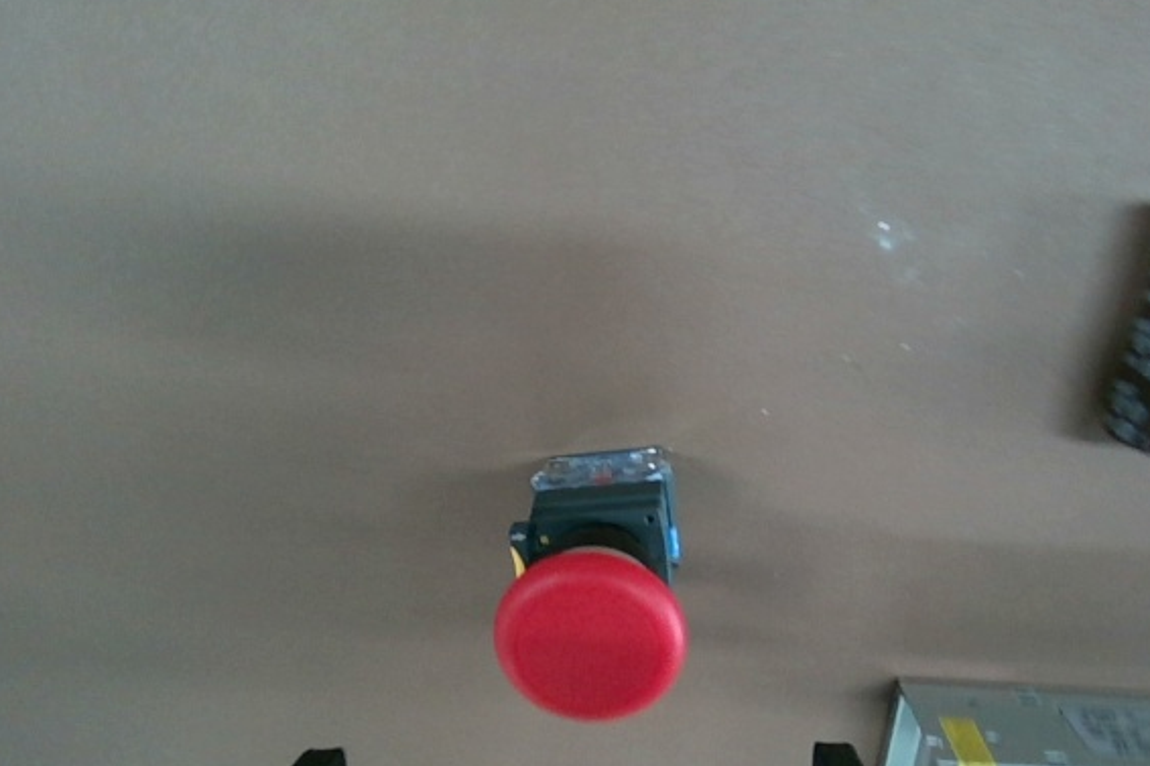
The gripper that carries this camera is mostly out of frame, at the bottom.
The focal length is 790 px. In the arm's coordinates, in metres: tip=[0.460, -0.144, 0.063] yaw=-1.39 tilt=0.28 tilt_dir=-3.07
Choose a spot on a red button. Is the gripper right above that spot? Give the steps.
Red button: at (590, 632)
Going straight down, the gripper lands at: (606, 585)
Error right in the picture ≈ 0.003 m
Error up in the picture ≈ 0.031 m (as if seen from straight overhead; perspective puts the point's pixel below the landing spot)
Picture right, in the arm's axes = (cos(yaw), sin(yaw)) = (cos(-1.39), sin(-1.39)) = (0.180, -0.984)
Picture up, in the arm's axes = (-sin(yaw), cos(yaw)) = (0.984, 0.180)
Move = error right · picture right + error up · picture up = 0.003 · (0.180, -0.984) + 0.031 · (0.984, 0.180) = (0.031, 0.003) m
Target = tip + move = (0.460, -0.144) + (0.031, 0.003) = (0.491, -0.141) m
Length of the move = √(0.031² + 0.003²) = 0.031 m
Lined up (within 0.02 m)? 0.031 ≥ 0.02, so no
